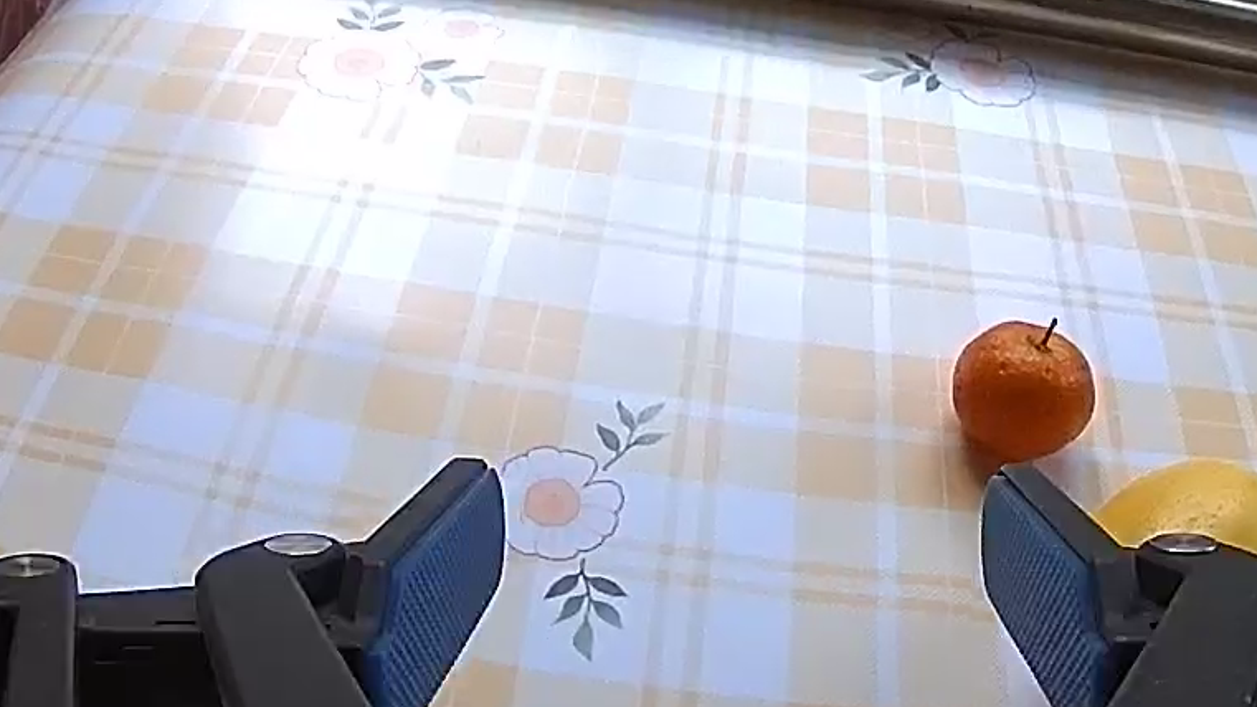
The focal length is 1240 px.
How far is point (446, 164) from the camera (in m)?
0.356
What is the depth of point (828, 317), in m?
0.329
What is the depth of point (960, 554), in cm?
27.7
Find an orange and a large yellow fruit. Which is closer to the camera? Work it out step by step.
Orange: pixel (1021, 379), depth ≈ 28.7 cm
Large yellow fruit: pixel (1214, 498), depth ≈ 23.5 cm
Compare the depths: 23.5 < 28.7
Closer to the camera: large yellow fruit
